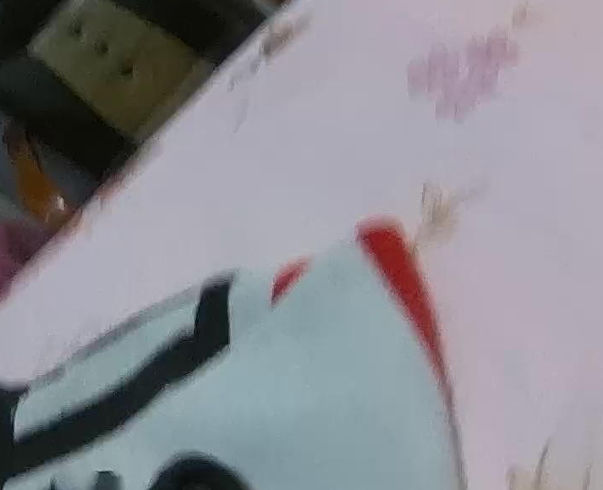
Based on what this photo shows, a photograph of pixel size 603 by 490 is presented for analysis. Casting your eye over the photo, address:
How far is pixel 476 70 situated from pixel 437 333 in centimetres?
9.1

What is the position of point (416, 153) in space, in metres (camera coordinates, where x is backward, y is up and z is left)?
(-0.190, 0.028, -0.036)

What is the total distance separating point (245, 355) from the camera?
0.167 metres

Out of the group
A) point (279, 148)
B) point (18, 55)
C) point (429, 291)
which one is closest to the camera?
point (429, 291)

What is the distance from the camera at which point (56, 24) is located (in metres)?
1.104

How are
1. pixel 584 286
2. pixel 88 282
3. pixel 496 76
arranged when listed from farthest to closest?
1. pixel 88 282
2. pixel 496 76
3. pixel 584 286

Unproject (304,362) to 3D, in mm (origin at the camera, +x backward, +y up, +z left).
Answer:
(-156, -29, -1)

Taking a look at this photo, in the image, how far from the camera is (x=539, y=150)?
161 mm

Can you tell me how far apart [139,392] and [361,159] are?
0.333 feet

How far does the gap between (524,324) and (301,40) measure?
0.579 ft

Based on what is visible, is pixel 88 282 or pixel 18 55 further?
pixel 18 55

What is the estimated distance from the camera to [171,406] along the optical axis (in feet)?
0.523

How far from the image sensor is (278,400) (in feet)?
0.506

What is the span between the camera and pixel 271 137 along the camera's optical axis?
243 mm

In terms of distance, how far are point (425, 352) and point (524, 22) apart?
0.119 meters

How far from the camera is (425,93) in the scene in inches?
7.98

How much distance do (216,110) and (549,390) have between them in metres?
0.202

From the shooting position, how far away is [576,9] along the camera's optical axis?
0.179m

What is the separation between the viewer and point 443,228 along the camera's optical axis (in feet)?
0.548

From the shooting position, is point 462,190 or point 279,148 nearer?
point 462,190

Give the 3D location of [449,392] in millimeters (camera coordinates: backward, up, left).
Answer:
(-139, -32, -35)
